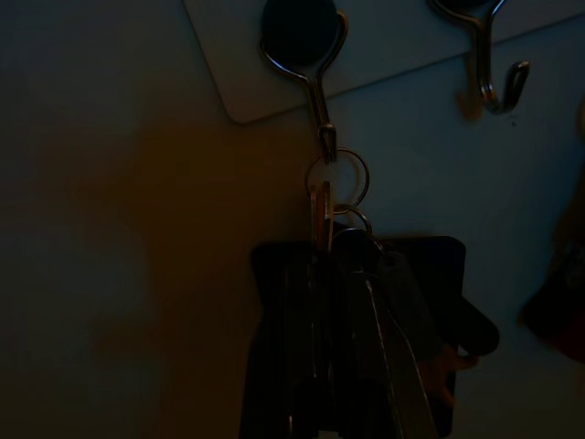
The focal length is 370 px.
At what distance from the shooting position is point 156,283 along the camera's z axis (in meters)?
0.120

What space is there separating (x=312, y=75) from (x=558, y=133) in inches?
3.08

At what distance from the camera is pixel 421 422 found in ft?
0.191

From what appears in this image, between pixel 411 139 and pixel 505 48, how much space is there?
0.034 m

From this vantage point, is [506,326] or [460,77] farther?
[506,326]

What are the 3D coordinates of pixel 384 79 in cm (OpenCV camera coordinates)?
(2.4, -3.9, 10.5)

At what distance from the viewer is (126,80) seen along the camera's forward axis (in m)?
0.100

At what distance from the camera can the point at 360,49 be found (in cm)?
10.1

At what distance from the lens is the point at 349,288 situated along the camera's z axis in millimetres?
81

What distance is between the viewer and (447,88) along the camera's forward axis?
0.108 metres

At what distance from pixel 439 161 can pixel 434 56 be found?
0.030 m

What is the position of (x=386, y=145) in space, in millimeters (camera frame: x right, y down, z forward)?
(26, -21, 112)

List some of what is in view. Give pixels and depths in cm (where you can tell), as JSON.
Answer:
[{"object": "key ring", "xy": [337, 174]}, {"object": "keys", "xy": [366, 337], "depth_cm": 7.0}]

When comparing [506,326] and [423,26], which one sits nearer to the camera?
[423,26]

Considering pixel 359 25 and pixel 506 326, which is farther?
pixel 506 326

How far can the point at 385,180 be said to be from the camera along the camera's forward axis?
0.379 feet

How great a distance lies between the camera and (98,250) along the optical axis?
0.116 metres

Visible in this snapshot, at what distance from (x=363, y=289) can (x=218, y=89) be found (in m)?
0.065
